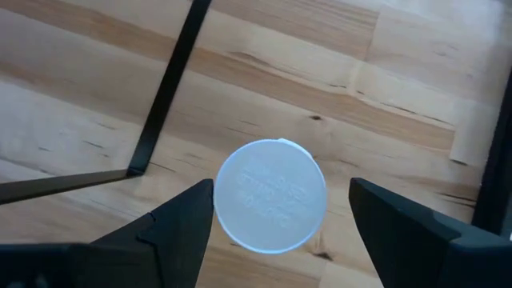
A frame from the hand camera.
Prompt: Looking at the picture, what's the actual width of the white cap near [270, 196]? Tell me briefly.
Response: I'd put it at 0.042 meters.

